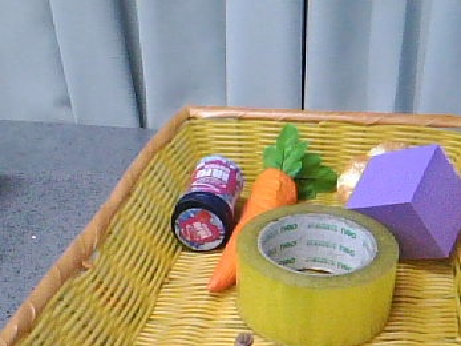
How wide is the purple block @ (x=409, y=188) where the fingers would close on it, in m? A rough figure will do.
0.09m or so.
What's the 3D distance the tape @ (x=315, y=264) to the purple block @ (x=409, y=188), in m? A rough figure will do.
Estimated: 0.09m.
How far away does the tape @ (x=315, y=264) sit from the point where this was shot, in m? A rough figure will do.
I'd estimate 0.50m.
